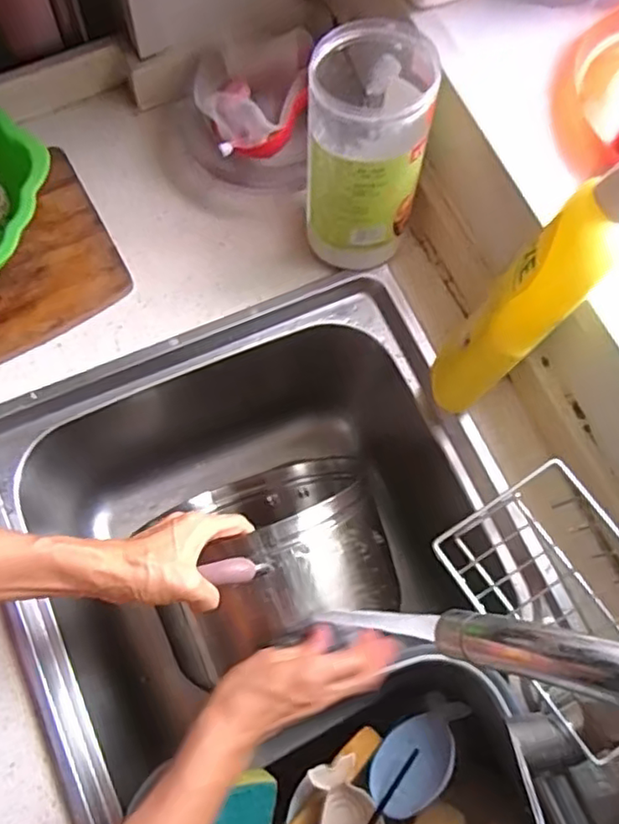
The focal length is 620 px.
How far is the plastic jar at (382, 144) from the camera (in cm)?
54.8
